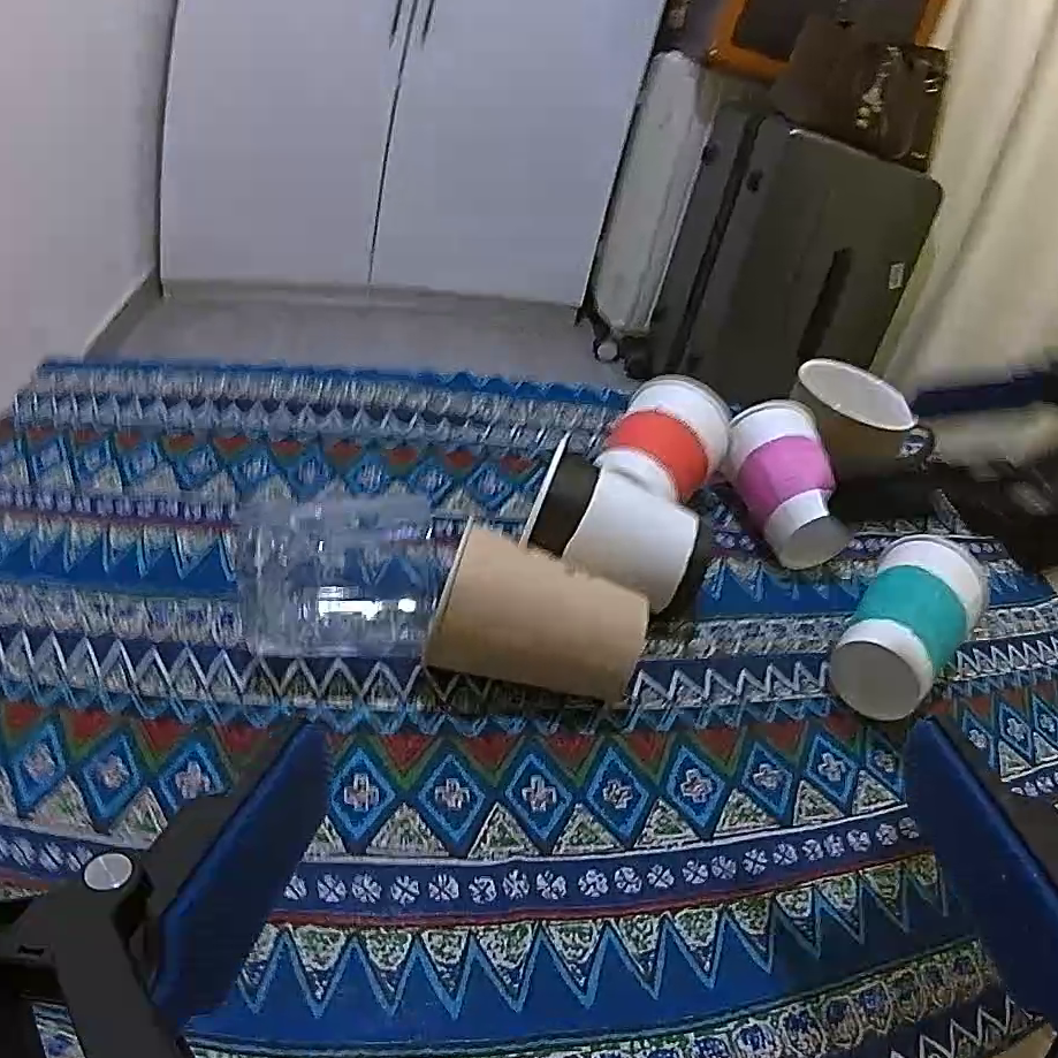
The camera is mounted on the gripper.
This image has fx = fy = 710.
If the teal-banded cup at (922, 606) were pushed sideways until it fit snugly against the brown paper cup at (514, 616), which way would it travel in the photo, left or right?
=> left
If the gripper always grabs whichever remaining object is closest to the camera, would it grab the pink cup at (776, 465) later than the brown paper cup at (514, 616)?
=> yes
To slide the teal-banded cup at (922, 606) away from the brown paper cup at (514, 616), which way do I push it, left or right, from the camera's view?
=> right
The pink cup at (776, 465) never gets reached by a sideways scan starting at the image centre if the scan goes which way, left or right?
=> left
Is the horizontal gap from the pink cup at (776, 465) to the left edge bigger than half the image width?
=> yes
